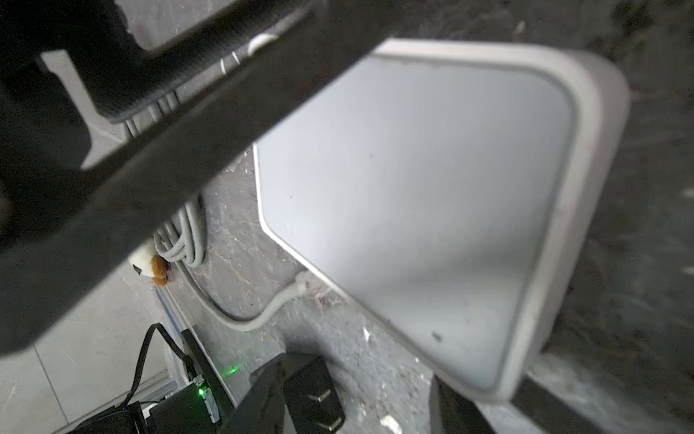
depth reading for the spot at pixel x=556, y=315:
7.6 cm
camera depth of the spot at pixel x=540, y=357:
8.2 cm
camera depth of the spot at pixel x=324, y=156:
8.8 cm
range to the spot at pixel x=530, y=297:
5.7 cm
straight-line distance the spot at pixel x=530, y=297 to the spot at pixel x=556, y=315:
2.7 cm
